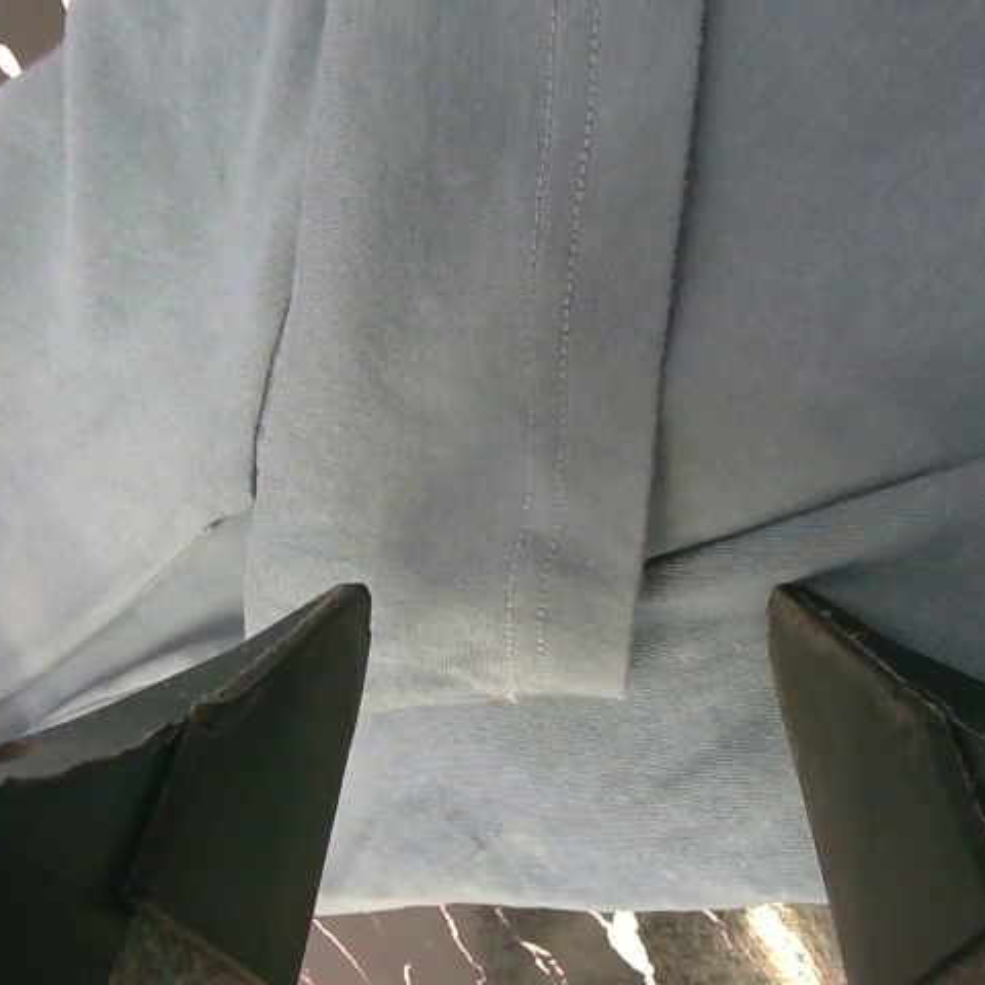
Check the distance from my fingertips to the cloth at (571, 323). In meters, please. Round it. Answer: 0.05
